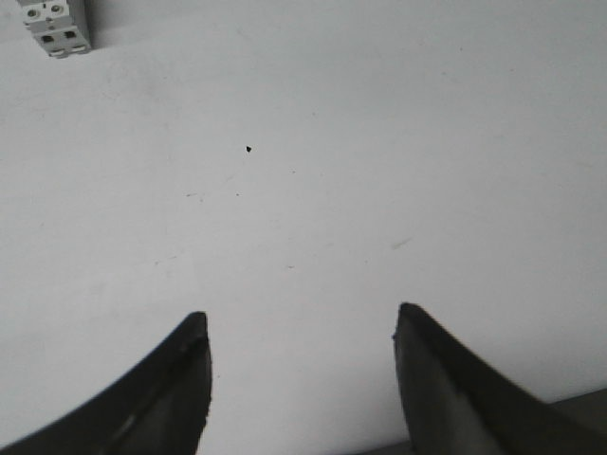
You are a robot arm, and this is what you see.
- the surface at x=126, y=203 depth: 14 inches
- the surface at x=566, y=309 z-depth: 13 inches
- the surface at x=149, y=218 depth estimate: 14 inches
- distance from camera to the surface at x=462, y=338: 13 inches
